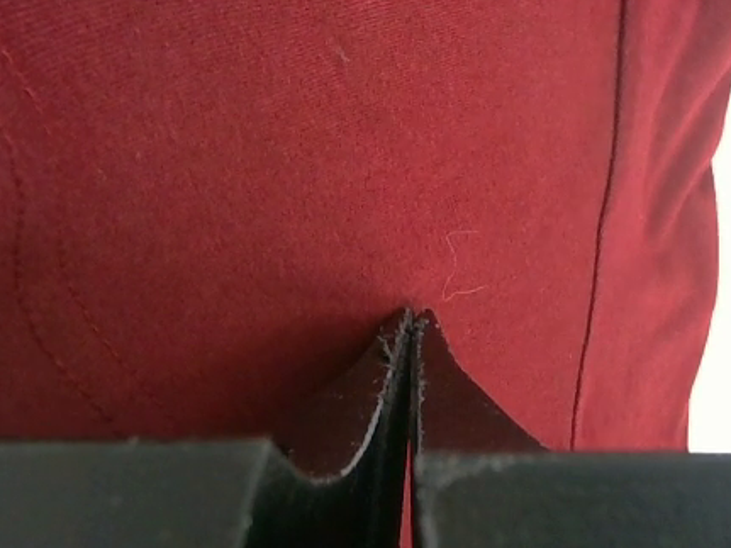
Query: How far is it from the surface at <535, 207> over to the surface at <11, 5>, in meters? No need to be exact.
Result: Approx. 0.12 m.
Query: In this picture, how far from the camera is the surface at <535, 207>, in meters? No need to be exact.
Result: Approx. 0.16 m.
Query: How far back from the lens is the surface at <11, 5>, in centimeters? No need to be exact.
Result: Approx. 8 cm.
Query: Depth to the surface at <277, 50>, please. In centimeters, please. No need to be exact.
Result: Approx. 10 cm.
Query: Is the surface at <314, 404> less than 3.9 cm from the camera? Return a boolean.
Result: False
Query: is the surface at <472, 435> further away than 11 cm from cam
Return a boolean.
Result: False
